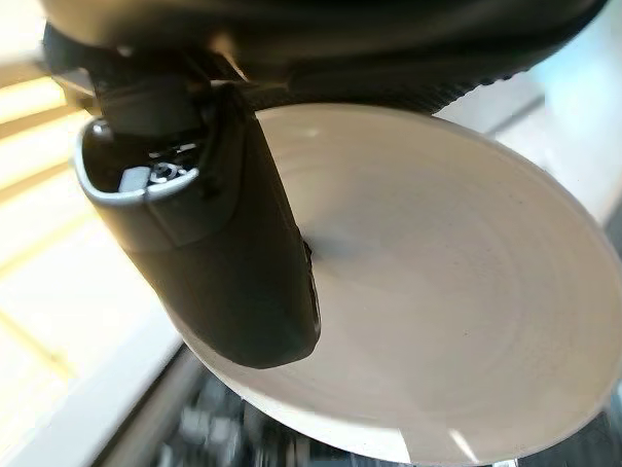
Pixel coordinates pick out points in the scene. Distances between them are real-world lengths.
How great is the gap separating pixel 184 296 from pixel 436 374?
5.38 inches

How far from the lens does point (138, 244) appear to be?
0.056 metres

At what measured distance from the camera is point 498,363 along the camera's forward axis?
135 mm

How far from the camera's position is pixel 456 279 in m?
0.124

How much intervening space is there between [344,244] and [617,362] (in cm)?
9.9

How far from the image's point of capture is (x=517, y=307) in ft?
0.394

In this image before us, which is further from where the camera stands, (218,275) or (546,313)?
(546,313)

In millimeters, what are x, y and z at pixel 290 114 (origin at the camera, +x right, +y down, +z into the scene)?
(-5, -31, 83)

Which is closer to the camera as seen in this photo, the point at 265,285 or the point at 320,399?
the point at 265,285

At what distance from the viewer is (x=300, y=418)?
181 mm

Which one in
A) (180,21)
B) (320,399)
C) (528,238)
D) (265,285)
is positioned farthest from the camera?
(320,399)

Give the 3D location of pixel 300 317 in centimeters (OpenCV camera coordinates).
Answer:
(-0.3, 2.2, 8.1)

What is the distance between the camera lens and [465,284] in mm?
124

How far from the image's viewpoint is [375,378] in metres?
0.170

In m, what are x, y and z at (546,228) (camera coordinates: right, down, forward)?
(0.068, -0.001, 0.090)

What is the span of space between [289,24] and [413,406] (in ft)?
0.590

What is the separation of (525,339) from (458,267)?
4.2 centimetres

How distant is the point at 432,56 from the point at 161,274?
62 mm

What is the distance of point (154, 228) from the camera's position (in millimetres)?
54

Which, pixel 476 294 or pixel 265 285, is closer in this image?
pixel 265 285

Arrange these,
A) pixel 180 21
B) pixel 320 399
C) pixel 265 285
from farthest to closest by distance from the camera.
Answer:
pixel 320 399 > pixel 265 285 > pixel 180 21

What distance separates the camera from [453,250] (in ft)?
0.380

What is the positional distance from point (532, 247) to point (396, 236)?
0.141 ft
